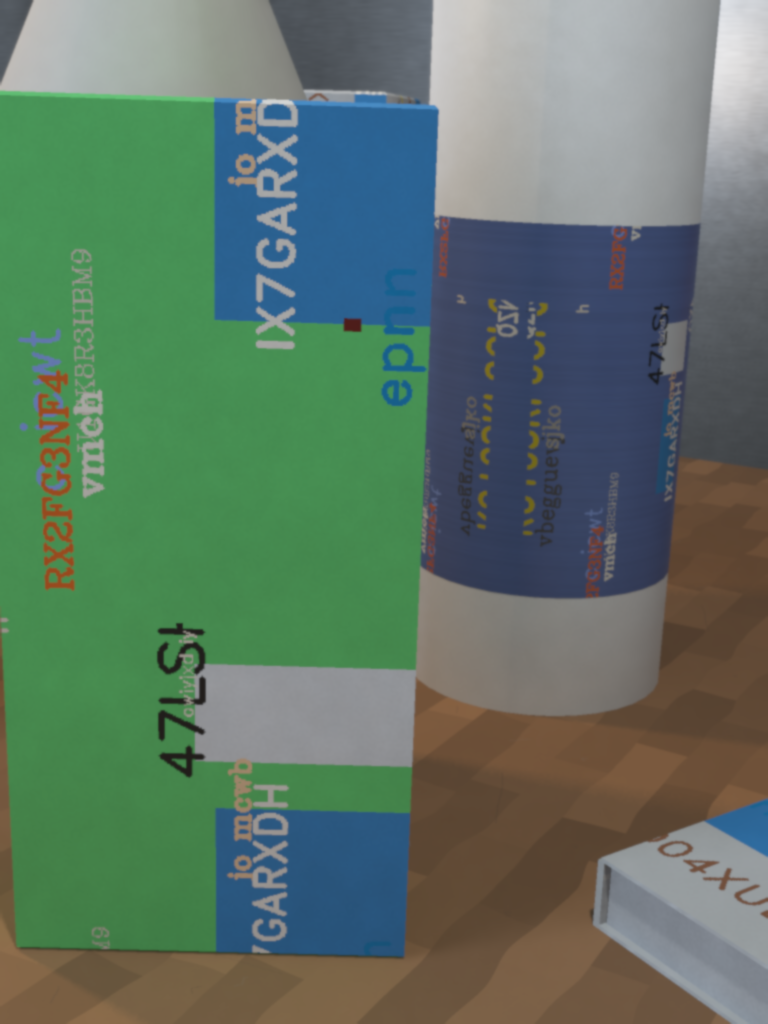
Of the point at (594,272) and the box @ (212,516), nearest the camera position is the box @ (212,516).
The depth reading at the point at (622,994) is 292 millimetres.
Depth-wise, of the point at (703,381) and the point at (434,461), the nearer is the point at (434,461).
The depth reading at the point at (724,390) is 2669 millimetres.
